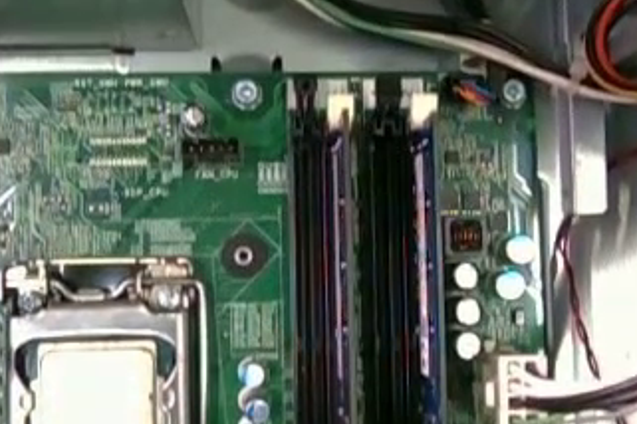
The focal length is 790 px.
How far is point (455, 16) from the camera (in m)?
0.23
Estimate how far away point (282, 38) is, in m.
0.22
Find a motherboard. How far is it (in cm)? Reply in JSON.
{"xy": [54, 351], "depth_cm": 20.1}
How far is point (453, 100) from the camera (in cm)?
21.4
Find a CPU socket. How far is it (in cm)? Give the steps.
Position in the image: (108, 333)
Edge pixels: (9, 399), (205, 394)
Span in the image = √((205 - 9)² + (399 - 394)²) = 196 px
True span ≈ 5.0 cm
Depth = focal length × true span / span in the image = 790 × 5.0 / 196 = 20.2 cm
